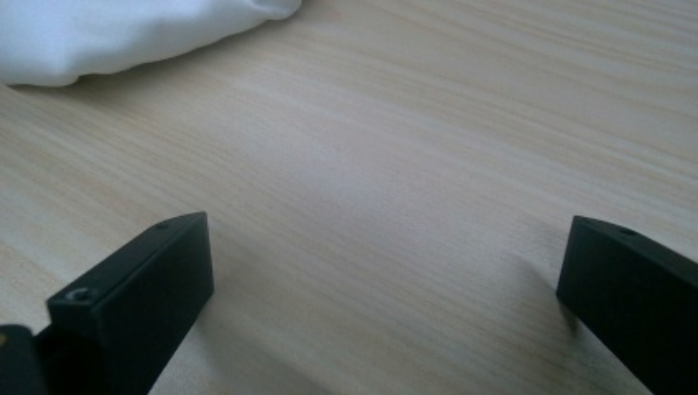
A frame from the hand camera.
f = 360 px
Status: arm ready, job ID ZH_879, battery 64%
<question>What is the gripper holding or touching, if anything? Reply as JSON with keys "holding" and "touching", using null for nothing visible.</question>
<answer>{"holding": null, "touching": null}</answer>
<question>Estimate the camera's range to the bare worktop seen at (395, 165). Spell it out.</question>
<answer>Eleven centimetres</answer>
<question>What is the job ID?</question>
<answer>The job ID is ZH_879.</answer>
<question>Give the 3D distance separating the bare worktop seen at (395, 165) and the surface at (17, 320). Spell it out.</question>
<answer>Eleven centimetres</answer>
<question>Which has the larger depth value, the surface at (634, 338) or the surface at (56, 109)?</question>
<answer>The surface at (56, 109)</answer>
<question>What's the range from the camera to the surface at (442, 264)? Spell it out.</question>
<answer>Ten centimetres</answer>
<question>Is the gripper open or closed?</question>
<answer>Wide open</answer>
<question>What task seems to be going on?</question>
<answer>Possibly handling the white cloth-like item</answer>
